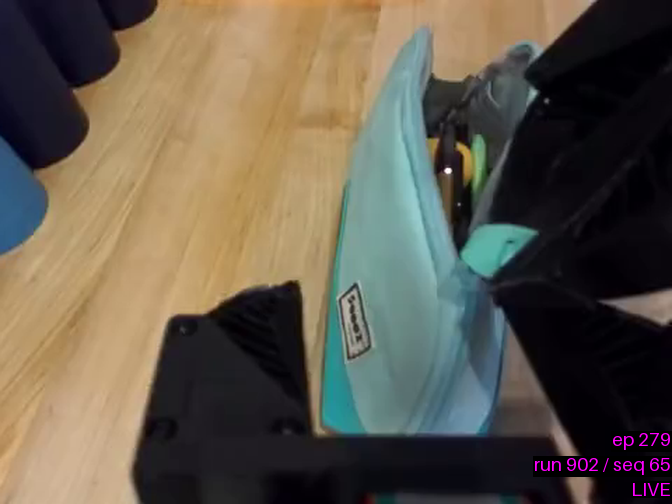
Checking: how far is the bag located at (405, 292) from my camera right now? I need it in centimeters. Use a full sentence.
Along the camera's viewing axis, the bag located at (405, 292) is 20.1 cm out.

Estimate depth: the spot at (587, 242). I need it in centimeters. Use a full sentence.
In this image, the depth of the spot at (587, 242) is roughly 12.8 cm.

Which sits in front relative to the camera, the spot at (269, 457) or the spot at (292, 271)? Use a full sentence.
Comparing the spot at (269, 457) with the spot at (292, 271), the nearer to the camera is the spot at (269, 457).

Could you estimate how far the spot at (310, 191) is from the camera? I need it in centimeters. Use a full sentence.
Looking through the camera, the spot at (310, 191) is about 33.7 cm away.

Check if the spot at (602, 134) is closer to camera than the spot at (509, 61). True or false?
True.

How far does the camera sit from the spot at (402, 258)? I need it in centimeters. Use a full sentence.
From where the picture was taken, the spot at (402, 258) is about 20.4 cm away.

